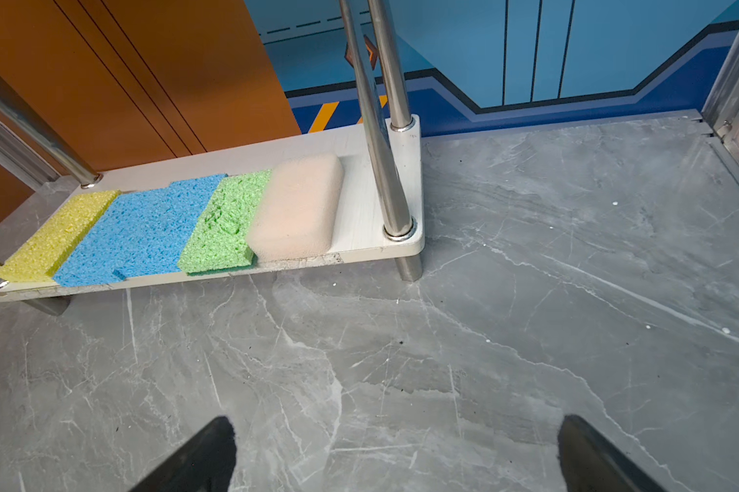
Horizontal alignment with the smooth pale sponge at [294, 222] requires moving which way, left or right?
left
Estimate the left/right move needed to align the gripper with the green sponge at [216, 248].
15.9 centimetres to the left
If the gripper moves 40 centimetres in the direction it points, is it still short of the green sponge at [216, 248], or not? Answer yes or no.
no
How far in the gripper's pointing direction does the smooth pale sponge at [294, 222] lie beyond the fingertips?
approximately 20.7 centimetres
